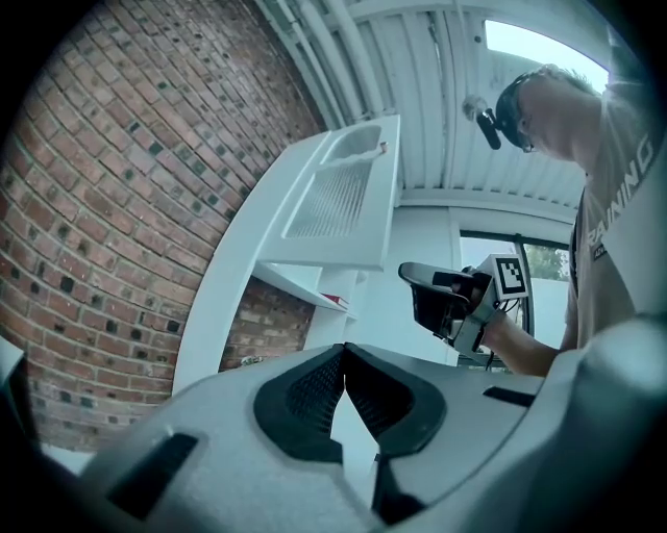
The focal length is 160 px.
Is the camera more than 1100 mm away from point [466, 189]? yes
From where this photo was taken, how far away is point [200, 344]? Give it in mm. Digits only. 303
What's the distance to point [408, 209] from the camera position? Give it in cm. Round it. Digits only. 180
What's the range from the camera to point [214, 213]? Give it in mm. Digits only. 489
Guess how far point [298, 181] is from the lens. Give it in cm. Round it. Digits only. 44
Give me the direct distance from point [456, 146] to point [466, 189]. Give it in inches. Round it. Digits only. 23
